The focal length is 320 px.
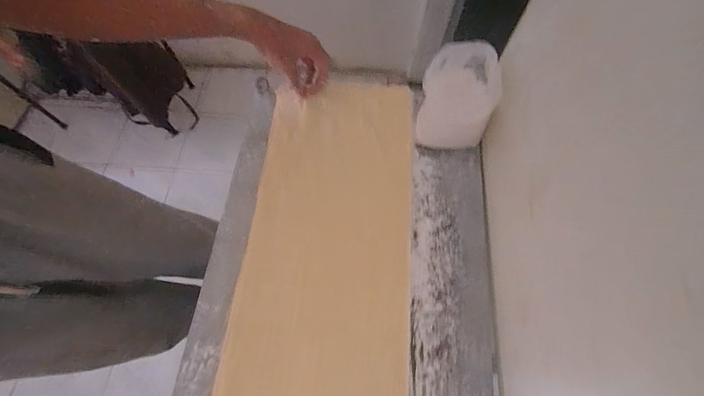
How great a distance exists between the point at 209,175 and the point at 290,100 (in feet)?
3.418

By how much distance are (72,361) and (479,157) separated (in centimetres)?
76.8

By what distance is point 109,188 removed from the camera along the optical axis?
587 millimetres

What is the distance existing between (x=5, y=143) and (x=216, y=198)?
0.977 meters

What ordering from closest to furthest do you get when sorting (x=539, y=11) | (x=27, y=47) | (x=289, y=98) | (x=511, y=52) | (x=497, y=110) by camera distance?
(x=539, y=11), (x=511, y=52), (x=497, y=110), (x=289, y=98), (x=27, y=47)

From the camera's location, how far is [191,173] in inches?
55.21

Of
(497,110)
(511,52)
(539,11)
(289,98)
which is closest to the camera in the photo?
(539,11)

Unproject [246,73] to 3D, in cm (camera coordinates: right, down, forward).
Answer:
(-52.1, -61.7, 159.4)

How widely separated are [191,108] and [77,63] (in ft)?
1.344

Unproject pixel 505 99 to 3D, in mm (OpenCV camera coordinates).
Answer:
(219, -142, 459)

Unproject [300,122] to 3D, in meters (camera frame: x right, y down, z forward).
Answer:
(-0.083, -0.122, 0.519)

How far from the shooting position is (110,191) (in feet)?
1.923

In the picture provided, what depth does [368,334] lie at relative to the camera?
414mm

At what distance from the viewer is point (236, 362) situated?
399mm

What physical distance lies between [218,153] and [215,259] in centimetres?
113.8

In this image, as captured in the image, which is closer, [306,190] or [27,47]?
[306,190]

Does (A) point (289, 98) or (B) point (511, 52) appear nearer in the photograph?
(B) point (511, 52)

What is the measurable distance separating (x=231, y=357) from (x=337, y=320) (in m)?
0.139

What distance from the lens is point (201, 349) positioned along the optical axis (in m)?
0.405

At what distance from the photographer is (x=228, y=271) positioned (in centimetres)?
44.5

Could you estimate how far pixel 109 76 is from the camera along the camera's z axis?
1.252 m

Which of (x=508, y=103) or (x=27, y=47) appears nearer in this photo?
(x=508, y=103)

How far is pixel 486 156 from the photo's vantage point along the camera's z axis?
50.2 centimetres
